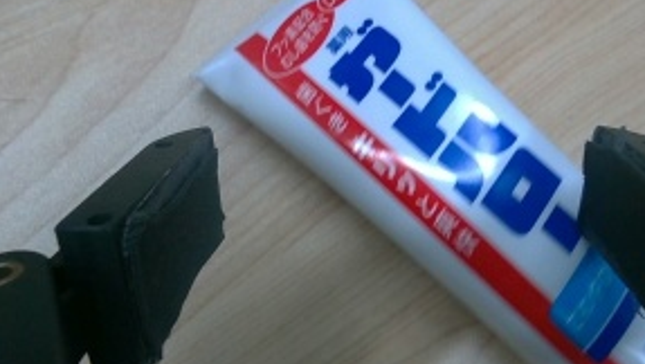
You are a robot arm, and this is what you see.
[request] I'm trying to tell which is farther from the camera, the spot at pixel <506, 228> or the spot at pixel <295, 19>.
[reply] Out of the spot at pixel <506, 228> and the spot at pixel <295, 19>, the one further from the camera is the spot at pixel <295, 19>.
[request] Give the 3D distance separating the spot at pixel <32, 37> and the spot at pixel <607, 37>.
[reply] Going straight from the spot at pixel <32, 37> to the spot at pixel <607, 37> covers 0.170m.
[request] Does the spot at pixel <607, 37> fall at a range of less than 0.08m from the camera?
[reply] No
